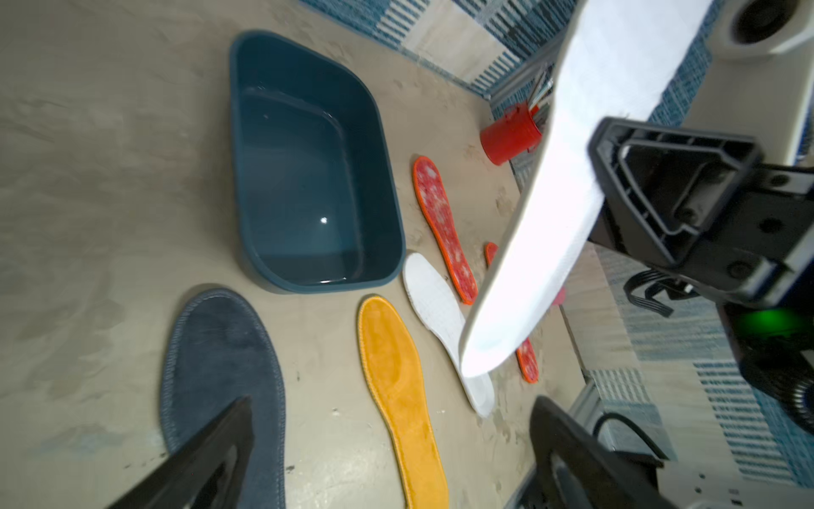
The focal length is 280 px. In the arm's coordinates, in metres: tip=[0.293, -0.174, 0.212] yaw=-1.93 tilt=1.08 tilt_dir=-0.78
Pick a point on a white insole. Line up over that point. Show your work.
White insole: pixel (433, 301)
Spot straight below the gripper: (248, 403)
Offset right in the picture ≈ 0.219 m
Offset up in the picture ≈ 0.119 m
Picture right, in the arm's axes = (cos(yaw), sin(yaw)) = (cos(-1.93), sin(-1.93)) = (-0.352, -0.936)
Picture up, in the arm's axes = (-sin(yaw), cos(yaw)) = (0.936, -0.352)
Move = offset right × picture right + offset up × picture up = 0.219 × (-0.352, -0.936) + 0.119 × (0.936, -0.352) = (0.034, -0.247) m
New position = tip + move = (0.293, -0.174) + (0.034, -0.247) = (0.327, -0.421) m
Length of the move = √(0.034² + (-0.247)²) = 0.249 m
Lined up before the move (within 0.02 m)? 0.249 ≥ 0.02, so no
